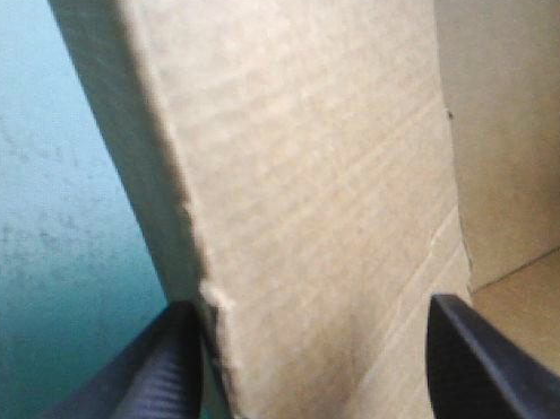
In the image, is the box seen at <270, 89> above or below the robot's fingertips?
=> The box seen at <270, 89> appears above the robot's fingertips in the image.
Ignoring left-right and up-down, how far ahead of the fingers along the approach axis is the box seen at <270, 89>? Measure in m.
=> The box seen at <270, 89>: 0.007 metres.
